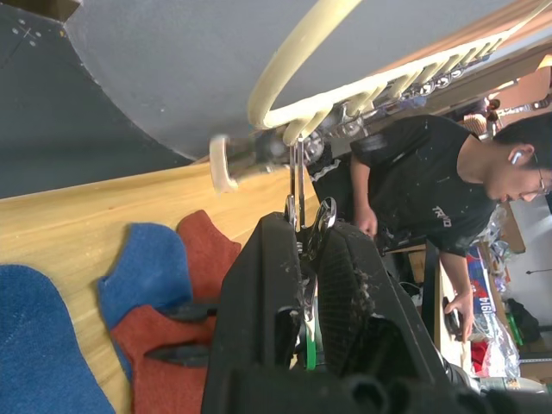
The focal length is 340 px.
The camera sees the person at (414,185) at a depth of 973 mm.
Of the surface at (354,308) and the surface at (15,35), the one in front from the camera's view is the surface at (354,308).
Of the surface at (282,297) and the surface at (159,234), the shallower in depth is the surface at (282,297).
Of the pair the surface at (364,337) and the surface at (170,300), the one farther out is the surface at (170,300).
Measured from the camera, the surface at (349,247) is 78 mm away.
